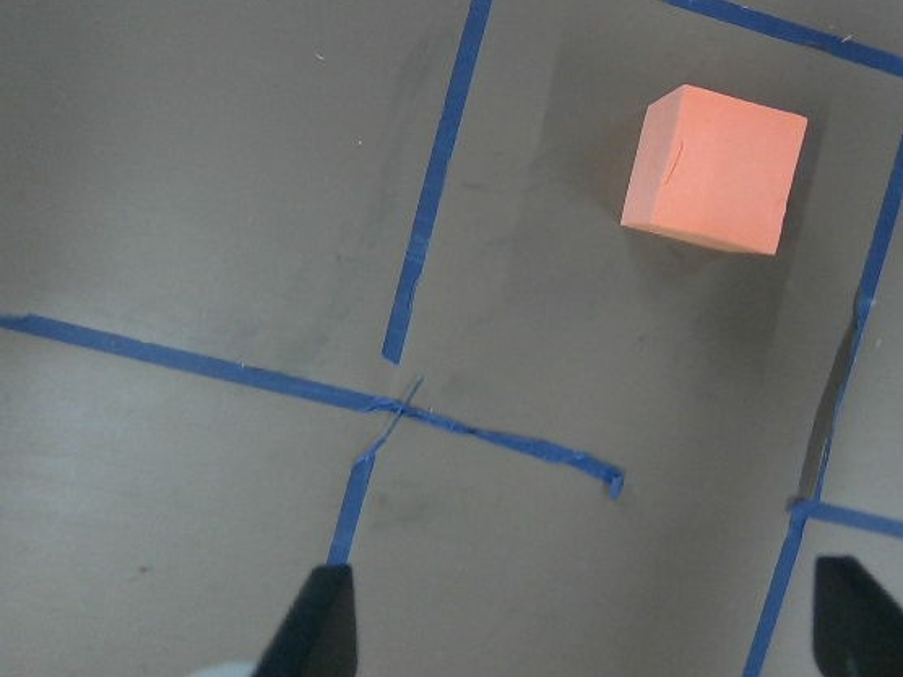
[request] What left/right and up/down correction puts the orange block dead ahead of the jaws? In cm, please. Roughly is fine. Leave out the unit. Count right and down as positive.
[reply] +7, -11
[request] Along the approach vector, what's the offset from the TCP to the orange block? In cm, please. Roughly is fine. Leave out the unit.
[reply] 18
